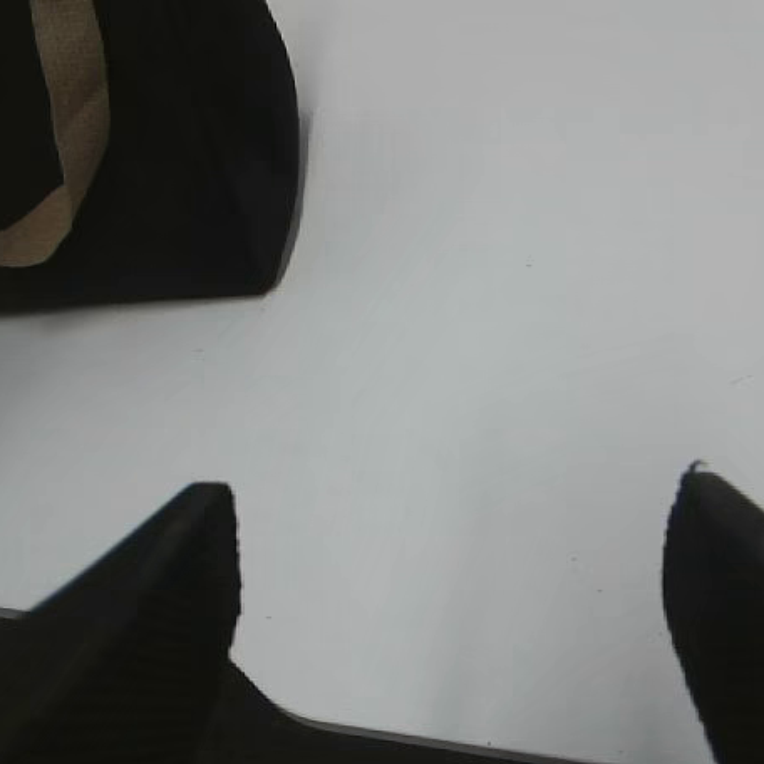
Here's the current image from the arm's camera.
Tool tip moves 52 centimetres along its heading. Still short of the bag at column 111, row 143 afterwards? no
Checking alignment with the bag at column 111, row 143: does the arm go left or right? left
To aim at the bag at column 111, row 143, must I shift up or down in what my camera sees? up
